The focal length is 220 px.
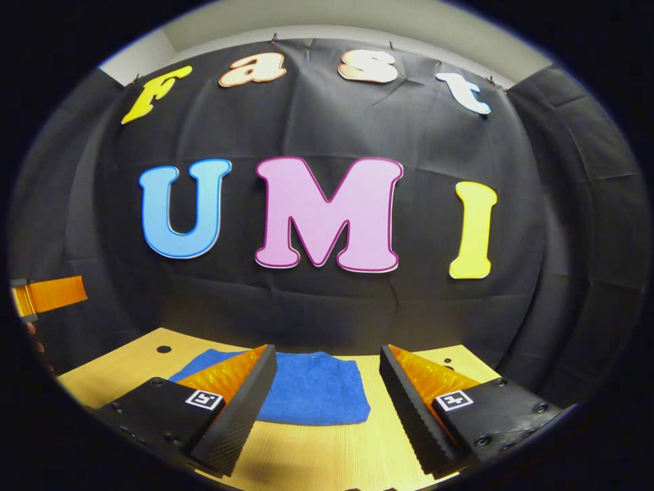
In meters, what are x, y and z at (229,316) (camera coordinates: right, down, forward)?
(-0.292, 0.238, 0.577)

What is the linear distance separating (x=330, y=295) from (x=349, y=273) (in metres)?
0.09

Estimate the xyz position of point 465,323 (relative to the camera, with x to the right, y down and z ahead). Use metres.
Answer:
(0.472, 0.297, 0.587)

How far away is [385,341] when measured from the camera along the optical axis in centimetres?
59.3

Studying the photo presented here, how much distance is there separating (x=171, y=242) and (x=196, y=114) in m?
0.48

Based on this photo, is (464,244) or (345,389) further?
(464,244)

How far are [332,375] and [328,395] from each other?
0.09m

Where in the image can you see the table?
(325,457)

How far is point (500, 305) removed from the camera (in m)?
0.57

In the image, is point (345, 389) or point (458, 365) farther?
point (458, 365)

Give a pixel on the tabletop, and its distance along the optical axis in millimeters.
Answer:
(163,348), 475 millimeters

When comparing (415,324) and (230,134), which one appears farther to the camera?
(415,324)

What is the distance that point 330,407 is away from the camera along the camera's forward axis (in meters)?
0.34

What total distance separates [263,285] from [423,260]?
0.44m

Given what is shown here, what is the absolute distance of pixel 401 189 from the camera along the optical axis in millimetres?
530

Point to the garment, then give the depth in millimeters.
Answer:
(312, 389), 414 millimeters

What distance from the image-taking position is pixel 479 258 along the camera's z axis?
0.55 meters

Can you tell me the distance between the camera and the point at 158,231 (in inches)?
20.57

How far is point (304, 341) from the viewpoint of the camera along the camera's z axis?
59.0 centimetres

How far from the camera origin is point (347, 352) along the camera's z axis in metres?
0.60
